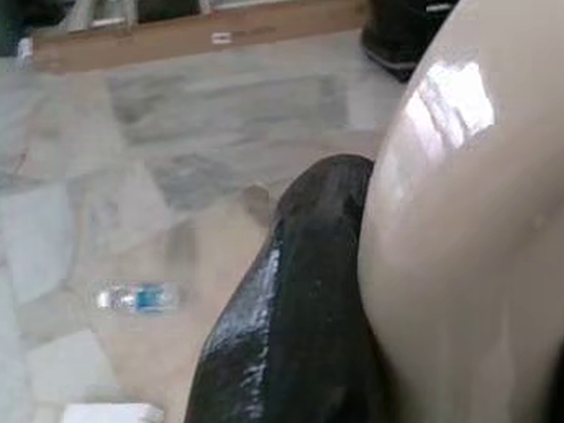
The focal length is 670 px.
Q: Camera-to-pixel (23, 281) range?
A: About 1264 mm.
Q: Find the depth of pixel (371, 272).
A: About 63 mm.
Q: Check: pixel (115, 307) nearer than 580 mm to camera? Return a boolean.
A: False
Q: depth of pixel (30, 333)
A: About 1158 mm.
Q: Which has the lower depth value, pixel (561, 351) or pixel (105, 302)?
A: Pixel (561, 351).
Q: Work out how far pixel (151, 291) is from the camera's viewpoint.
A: About 1181 mm.
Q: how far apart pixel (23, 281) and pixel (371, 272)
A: About 1293 mm.
